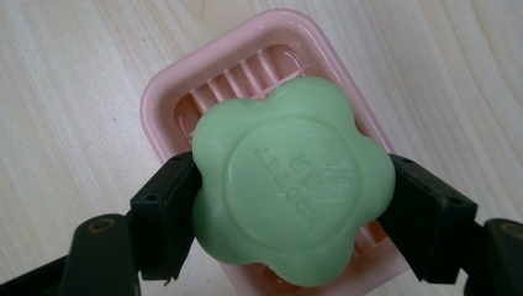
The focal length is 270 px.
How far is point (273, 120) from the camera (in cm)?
7.2
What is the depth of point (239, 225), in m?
0.073
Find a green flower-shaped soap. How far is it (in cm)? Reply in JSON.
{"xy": [299, 175], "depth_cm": 7.1}
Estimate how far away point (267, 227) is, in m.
0.072
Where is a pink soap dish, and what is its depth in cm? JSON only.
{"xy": [276, 49], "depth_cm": 11.6}
